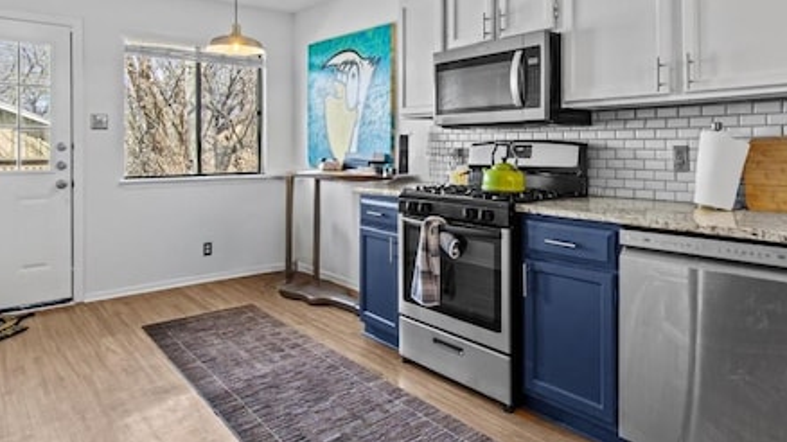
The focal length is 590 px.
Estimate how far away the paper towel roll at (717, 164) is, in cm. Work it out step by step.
Opposite edges: (726, 129), (710, 208)
Real size ≈ 31.1 cm
Apparent size = √((726 - 710)² + (208 - 129)²) = 81 px
Distance from the camera = focal length × real size / apparent size = 590 × 31.1 / 81 = 226.5 cm
